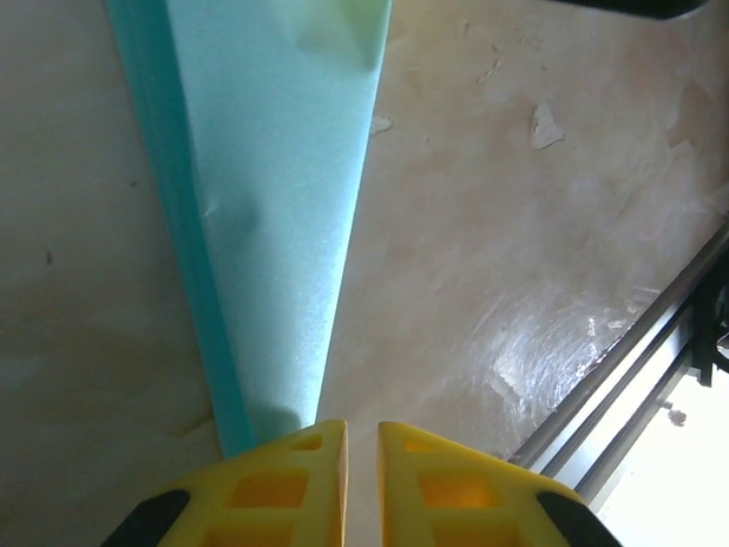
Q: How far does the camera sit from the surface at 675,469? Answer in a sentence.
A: The surface at 675,469 has a depth from the camera of 285mm.
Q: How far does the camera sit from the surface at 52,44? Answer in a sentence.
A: The surface at 52,44 has a depth from the camera of 64mm.
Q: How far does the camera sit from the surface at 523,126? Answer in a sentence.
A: The surface at 523,126 has a depth from the camera of 131mm.
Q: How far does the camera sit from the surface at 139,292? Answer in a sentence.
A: The surface at 139,292 has a depth from the camera of 77mm.
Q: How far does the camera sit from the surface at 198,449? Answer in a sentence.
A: The surface at 198,449 has a depth from the camera of 88mm.
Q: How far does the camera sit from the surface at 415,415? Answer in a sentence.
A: The surface at 415,415 has a depth from the camera of 125mm.
